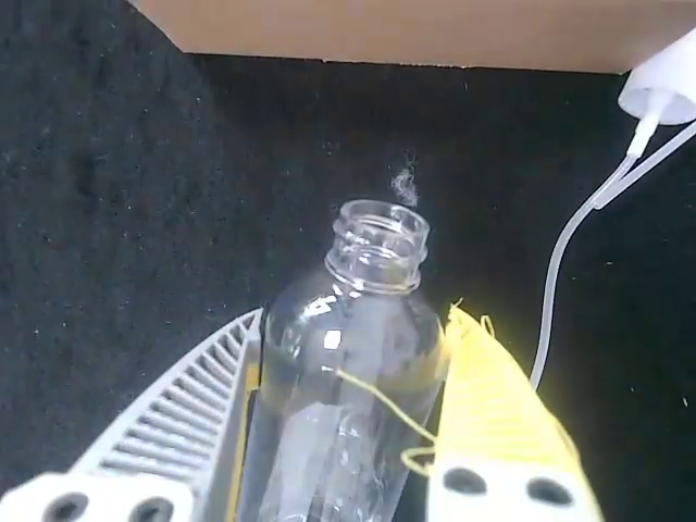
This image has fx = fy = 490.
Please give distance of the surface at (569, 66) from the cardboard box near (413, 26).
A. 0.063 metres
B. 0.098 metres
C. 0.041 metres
A.

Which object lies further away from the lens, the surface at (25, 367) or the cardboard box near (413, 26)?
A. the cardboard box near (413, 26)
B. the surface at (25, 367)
B.

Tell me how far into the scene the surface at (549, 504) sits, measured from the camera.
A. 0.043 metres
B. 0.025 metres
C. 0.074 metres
C.

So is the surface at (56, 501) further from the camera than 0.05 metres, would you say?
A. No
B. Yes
B.

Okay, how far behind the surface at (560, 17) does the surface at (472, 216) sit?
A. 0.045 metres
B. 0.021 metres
A.

